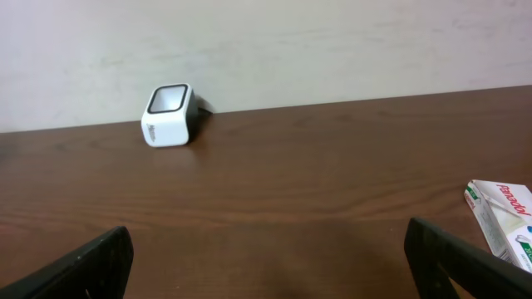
### Robot, how far forward along the tool axis is the white Panadol box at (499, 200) from your fingertips? Roughly is fine.
Around 149 mm forward.

### In the photo, does the white Panadol box appear to the left of the hand? (Y/N)
N

